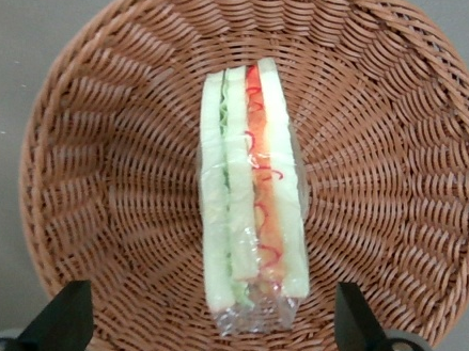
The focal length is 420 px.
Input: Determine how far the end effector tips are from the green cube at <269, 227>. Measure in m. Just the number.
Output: Not in view
Input: By how much should the gripper move forward to bring its tips level with the sandwich at <250, 194> in m? Just the number.
Output: 0.038
Input: Locate the wicker basket with one point.
Output: <384, 162>
